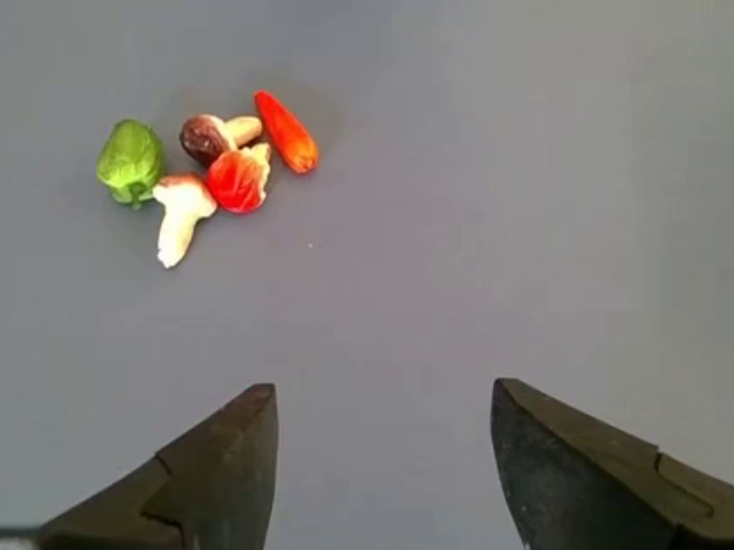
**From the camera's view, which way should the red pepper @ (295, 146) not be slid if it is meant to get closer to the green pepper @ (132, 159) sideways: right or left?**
right

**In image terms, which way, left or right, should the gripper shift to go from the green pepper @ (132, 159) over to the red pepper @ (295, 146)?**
right

